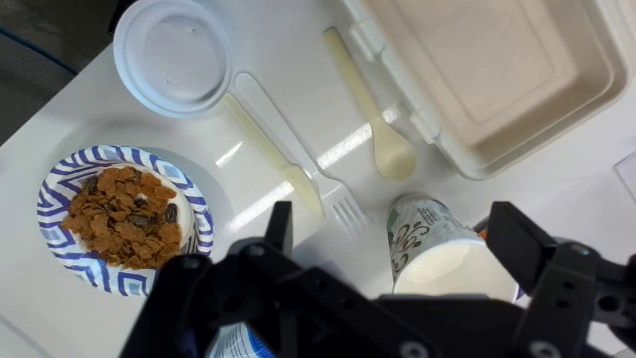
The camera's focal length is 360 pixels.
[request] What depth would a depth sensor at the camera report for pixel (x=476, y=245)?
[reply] About 309 millimeters
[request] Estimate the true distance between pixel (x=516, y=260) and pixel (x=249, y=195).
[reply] About 259 millimeters
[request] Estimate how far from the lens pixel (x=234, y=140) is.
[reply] About 332 millimeters
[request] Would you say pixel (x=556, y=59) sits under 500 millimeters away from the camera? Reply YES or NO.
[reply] YES
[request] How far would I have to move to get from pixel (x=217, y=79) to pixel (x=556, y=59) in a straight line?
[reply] About 288 millimeters
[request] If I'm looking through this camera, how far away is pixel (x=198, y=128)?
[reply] About 328 millimeters
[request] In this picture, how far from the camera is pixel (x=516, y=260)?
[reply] About 137 millimeters
